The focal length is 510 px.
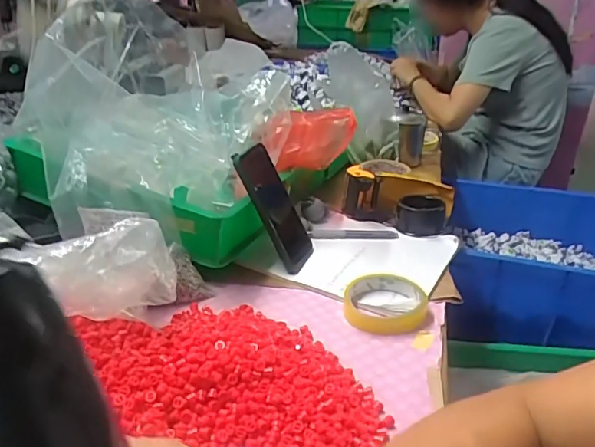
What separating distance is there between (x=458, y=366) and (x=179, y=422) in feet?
2.07

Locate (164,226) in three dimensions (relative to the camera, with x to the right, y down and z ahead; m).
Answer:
(-0.170, 0.004, 0.648)

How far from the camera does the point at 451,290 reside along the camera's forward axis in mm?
633

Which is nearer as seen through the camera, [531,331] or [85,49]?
[85,49]

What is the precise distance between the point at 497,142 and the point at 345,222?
96.4 centimetres

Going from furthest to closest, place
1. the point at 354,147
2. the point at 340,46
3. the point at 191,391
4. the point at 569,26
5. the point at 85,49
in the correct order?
1. the point at 569,26
2. the point at 340,46
3. the point at 354,147
4. the point at 85,49
5. the point at 191,391

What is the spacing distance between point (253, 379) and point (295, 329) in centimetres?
11.1

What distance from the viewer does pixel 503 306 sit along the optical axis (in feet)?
3.56

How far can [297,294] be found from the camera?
2.079 feet

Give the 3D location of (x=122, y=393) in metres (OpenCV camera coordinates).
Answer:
(-0.149, 0.144, 0.430)

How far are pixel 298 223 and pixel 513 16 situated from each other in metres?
1.49

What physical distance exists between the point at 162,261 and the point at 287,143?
0.37 meters

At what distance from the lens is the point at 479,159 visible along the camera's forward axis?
61.68 inches

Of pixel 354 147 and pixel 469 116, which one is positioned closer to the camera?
pixel 354 147

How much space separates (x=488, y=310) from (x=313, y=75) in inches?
40.41

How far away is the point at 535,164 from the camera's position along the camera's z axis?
1631 mm

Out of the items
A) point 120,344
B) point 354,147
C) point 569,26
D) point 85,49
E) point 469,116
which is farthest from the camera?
point 569,26

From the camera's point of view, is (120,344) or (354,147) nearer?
(120,344)

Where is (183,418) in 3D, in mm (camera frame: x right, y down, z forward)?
(-97, 165, 431)

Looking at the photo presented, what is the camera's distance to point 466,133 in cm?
169.3

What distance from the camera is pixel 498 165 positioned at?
159.3 cm

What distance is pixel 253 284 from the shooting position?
2.160 feet

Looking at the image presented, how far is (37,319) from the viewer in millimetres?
140
